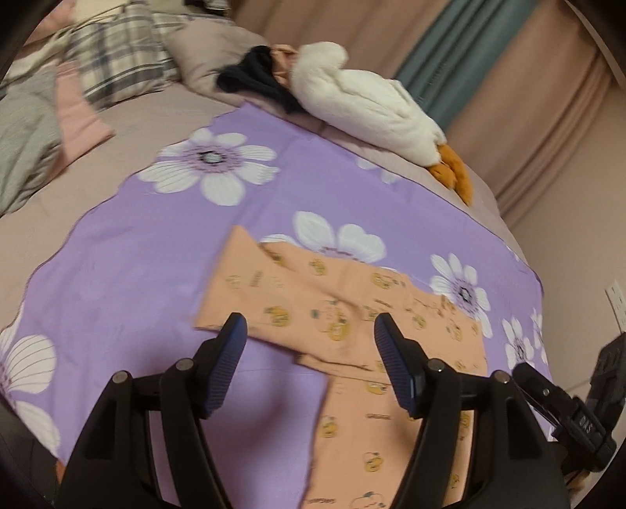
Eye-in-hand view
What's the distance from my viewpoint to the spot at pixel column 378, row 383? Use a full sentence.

The estimated depth of the spot at pixel column 378, row 383 from the camera is 24.4 cm.

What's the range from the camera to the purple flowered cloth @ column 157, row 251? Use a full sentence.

The distance between the camera and the purple flowered cloth @ column 157, row 251 comes out to 23.0 cm.

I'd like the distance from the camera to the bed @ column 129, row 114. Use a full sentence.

Relative to the camera, the bed @ column 129, row 114 sits at a depth of 35.3 cm.

